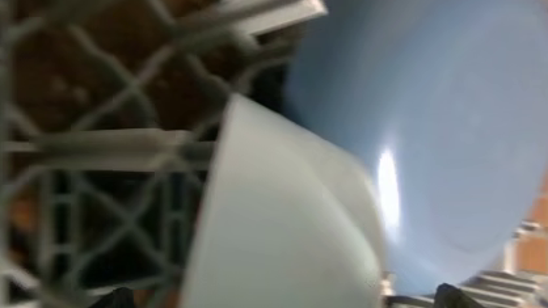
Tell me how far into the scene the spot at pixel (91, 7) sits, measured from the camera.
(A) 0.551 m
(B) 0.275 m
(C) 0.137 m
C
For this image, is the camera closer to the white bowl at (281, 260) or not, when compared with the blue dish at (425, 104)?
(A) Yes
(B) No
A
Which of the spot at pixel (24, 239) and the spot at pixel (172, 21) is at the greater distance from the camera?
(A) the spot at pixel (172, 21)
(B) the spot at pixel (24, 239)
A
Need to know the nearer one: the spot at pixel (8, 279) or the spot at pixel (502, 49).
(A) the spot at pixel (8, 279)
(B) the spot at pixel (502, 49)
A
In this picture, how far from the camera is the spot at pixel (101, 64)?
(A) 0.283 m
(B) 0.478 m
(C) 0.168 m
C
